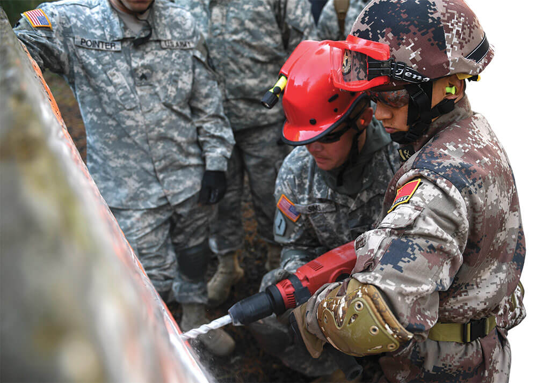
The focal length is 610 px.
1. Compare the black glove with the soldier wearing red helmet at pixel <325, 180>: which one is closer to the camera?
the soldier wearing red helmet
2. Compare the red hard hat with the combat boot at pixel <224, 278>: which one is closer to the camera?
the red hard hat
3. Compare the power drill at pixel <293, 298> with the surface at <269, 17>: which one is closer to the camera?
the power drill at pixel <293, 298>
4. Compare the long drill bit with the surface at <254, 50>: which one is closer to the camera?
the long drill bit
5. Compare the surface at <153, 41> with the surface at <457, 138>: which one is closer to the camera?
the surface at <457, 138>
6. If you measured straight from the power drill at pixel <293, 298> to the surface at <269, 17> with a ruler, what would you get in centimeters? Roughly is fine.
130 centimeters
